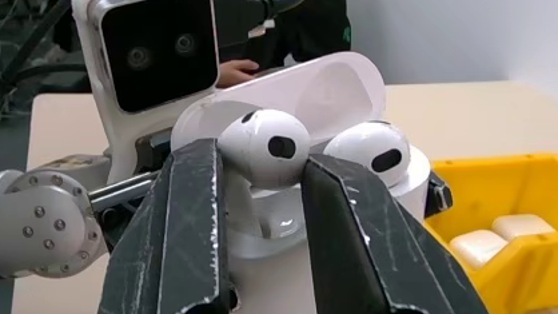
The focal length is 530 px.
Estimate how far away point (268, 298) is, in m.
0.121
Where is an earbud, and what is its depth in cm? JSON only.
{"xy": [263, 147], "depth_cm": 9.5}
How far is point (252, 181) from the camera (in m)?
0.099
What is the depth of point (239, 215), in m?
0.117
